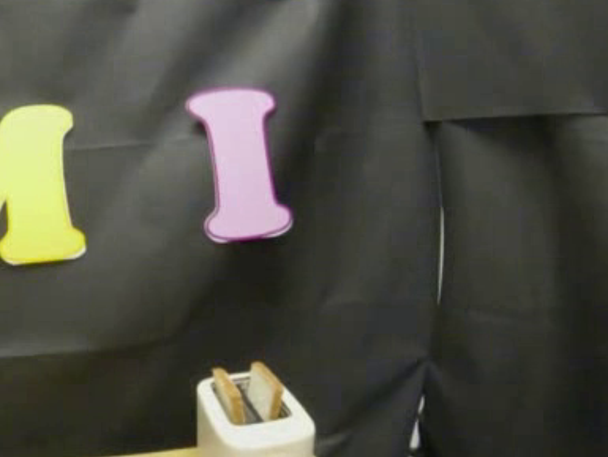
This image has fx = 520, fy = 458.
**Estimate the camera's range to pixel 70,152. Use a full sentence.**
From the viewpoint of this photo, pixel 70,152 is 83.2 cm away.

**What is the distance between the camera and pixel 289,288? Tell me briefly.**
Pixel 289,288 lies at roughly 102.9 cm from the camera.

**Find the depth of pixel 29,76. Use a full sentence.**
From the viewpoint of this photo, pixel 29,76 is 79.4 cm away.

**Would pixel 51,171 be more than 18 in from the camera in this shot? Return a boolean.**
true

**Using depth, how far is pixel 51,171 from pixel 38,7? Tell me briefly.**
Pixel 51,171 and pixel 38,7 sit about 38.1 cm from each other.

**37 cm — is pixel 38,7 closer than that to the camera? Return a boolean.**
false

